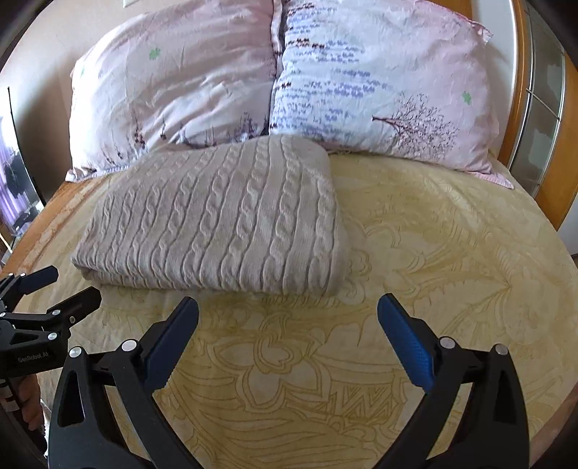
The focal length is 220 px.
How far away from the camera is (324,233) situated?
13.8cm

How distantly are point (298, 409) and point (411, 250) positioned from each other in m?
0.15

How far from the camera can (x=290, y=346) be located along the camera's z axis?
12.2 centimetres

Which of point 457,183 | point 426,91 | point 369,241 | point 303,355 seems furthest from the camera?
point 457,183

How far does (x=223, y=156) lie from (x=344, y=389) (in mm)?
215

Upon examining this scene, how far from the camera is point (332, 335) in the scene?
4.95 inches

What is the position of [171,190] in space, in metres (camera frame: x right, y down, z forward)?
(-0.096, -0.036, 0.162)

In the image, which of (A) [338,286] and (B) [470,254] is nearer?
(A) [338,286]

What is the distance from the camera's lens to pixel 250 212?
0.15 m

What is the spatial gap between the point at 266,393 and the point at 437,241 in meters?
0.19

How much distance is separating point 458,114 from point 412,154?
0.11m

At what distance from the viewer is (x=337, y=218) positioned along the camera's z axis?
0.15 meters

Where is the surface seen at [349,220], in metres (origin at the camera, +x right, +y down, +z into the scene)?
(0.057, -0.014, 0.204)

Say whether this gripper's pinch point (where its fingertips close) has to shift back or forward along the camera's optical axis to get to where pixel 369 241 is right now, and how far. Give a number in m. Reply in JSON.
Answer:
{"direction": "forward", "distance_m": 0.053}

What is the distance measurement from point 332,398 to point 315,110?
31.1 centimetres

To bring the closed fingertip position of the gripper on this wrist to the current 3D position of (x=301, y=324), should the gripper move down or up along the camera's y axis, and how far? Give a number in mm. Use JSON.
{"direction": "down", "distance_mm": 20}

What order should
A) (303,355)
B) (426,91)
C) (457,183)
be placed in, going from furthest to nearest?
(457,183) > (426,91) > (303,355)

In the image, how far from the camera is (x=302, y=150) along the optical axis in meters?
0.22

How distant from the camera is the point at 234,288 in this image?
5.02 inches

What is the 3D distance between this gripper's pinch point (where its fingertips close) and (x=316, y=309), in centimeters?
2.4

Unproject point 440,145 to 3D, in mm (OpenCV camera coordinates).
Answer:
(223, -131, 251)

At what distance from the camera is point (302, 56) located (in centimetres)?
25.1

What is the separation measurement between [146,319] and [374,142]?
1.082 feet

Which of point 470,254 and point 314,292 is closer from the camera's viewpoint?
point 314,292

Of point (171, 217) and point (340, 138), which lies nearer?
point (171, 217)

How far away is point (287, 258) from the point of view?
0.412 ft

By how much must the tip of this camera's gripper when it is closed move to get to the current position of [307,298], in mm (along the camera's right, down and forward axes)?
(12, 7, 17)
